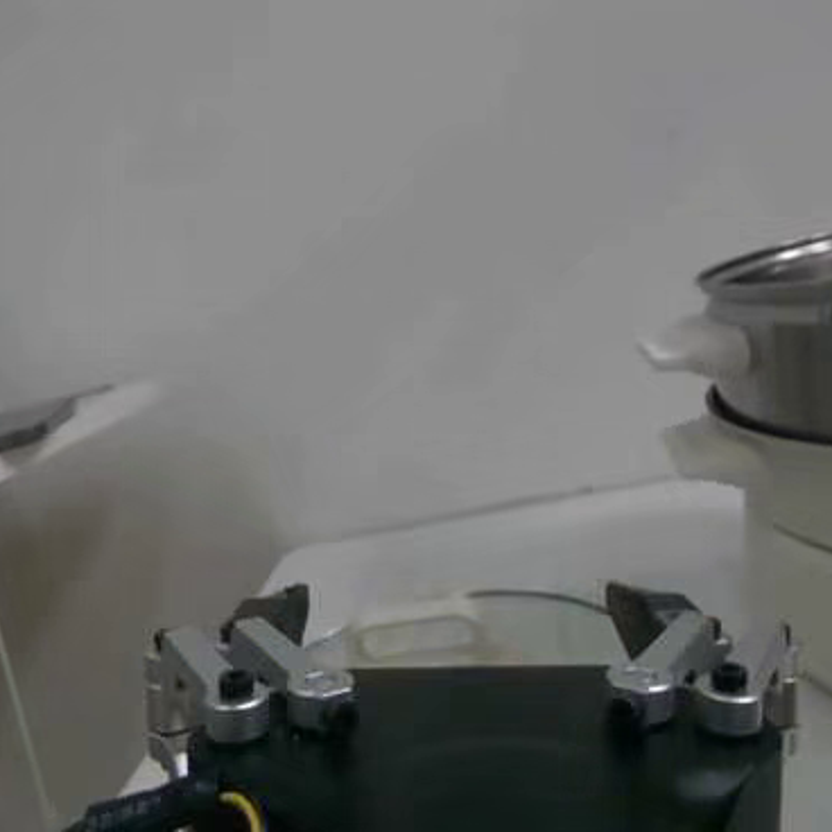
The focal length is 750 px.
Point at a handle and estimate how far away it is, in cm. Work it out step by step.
Pixel: (702, 347)
Endpoints: (653, 337), (751, 354)
Size in pixels = √((751 − 653)² + (354 − 337)²) = 99 px
True size ≈ 5.2 cm
Depth = focal length × true size / size in pixels = 750 × 5.2 / 99 = 39.4 cm
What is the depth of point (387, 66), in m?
0.69
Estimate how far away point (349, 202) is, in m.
0.72
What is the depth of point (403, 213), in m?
0.72
